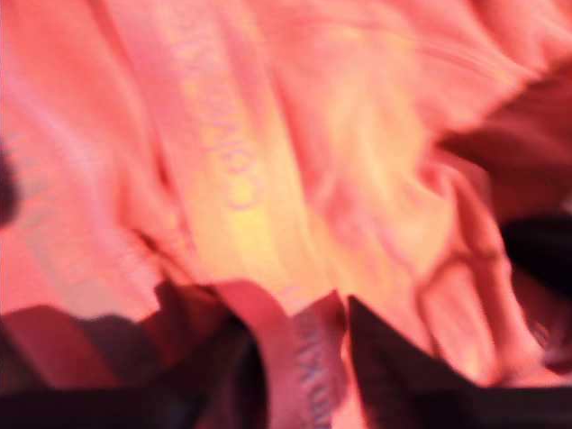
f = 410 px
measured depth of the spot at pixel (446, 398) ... 2.5 inches
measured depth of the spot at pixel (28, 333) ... 3.7 inches
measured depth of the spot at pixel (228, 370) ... 3.5 inches
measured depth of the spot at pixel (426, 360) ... 3.4 inches
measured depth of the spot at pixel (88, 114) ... 3.9 inches
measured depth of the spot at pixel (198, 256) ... 4.3 inches
